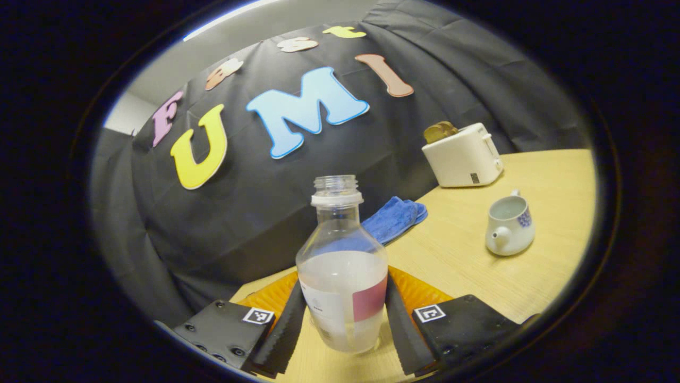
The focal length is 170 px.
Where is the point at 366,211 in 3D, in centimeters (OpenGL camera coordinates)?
(8.6, -6.1, -54.8)

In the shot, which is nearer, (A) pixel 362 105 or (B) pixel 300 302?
(B) pixel 300 302

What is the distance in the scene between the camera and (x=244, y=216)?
0.521m

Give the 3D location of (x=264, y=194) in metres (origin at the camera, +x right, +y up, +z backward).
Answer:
(-0.248, 0.004, -0.519)

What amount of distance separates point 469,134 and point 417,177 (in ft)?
0.891

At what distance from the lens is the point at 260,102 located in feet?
1.608

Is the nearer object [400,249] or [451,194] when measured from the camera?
[400,249]

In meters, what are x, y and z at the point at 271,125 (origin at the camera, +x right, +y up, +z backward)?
(-0.233, 0.270, -0.497)

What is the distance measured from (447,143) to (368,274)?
1.480ft

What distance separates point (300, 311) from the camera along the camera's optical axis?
0.084m

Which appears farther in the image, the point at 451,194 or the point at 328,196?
the point at 451,194

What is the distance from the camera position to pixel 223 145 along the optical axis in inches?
19.59

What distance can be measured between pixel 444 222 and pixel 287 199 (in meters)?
0.459

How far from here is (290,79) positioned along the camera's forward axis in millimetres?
497

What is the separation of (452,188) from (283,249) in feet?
2.045

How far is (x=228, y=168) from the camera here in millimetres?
503

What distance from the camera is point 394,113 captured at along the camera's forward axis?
1.695 feet

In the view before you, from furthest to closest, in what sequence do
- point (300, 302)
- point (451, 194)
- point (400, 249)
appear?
point (451, 194)
point (400, 249)
point (300, 302)

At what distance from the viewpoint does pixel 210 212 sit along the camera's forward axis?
20.16 inches

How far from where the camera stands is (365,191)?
1.775 ft

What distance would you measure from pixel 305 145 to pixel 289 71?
41.1cm

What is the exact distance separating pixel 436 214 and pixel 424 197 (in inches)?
5.80

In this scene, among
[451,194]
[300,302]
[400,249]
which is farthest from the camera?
[451,194]
